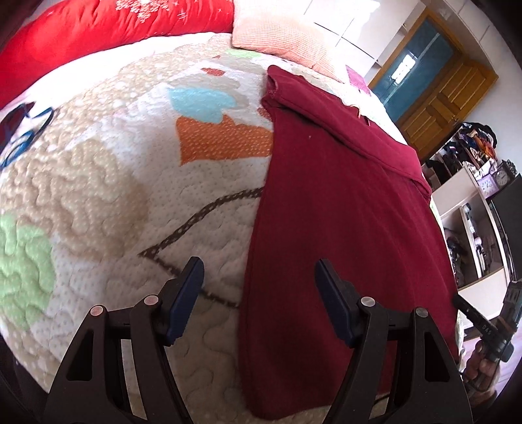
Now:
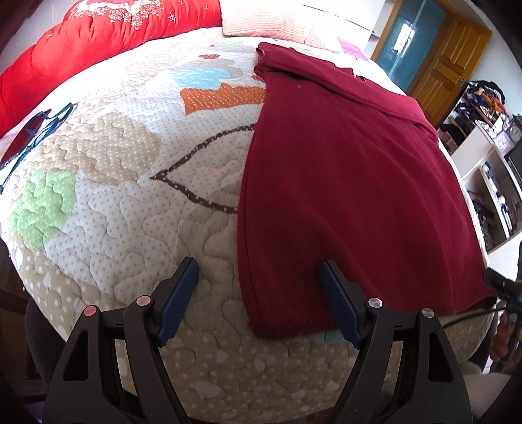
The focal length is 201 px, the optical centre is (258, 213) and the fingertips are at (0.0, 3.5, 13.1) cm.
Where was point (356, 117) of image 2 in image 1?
[360, 179]
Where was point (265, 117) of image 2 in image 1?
[271, 181]
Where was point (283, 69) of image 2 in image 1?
[294, 109]
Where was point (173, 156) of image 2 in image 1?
[165, 226]
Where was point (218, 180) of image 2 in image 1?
[216, 267]
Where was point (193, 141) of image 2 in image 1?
[189, 207]
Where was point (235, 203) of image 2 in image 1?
[236, 297]
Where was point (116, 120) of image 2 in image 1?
[98, 153]
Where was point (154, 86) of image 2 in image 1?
[146, 104]
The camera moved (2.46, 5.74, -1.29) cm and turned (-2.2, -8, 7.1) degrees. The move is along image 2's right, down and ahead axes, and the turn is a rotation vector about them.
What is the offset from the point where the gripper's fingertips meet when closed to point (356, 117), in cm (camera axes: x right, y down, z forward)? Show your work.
In image 1: (360, 179)
Lens distortion: too large to triangulate
Depth ~ 22.6 cm
Right of the camera ~ 13.3 cm
Down from the camera ~ -12.9 cm
Offset = (right, down, depth) - fingertips = (13.3, -12.9, 22.6) - (0.0, 3.5, 13.1) = (13.3, -16.4, 9.5) cm
Would closing now pinch that exact spot? no
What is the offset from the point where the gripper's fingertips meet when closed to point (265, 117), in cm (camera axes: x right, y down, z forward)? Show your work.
In image 1: (271, 181)
Lens distortion: too large to triangulate
Depth ~ 18.3 cm
Right of the camera ~ 0.7 cm
Down from the camera ~ -9.5 cm
Offset = (right, down, depth) - fingertips = (0.7, -9.5, 18.3) - (0.0, 3.5, 13.1) = (0.7, -13.0, 5.2) cm
Would closing now pinch that exact spot? no
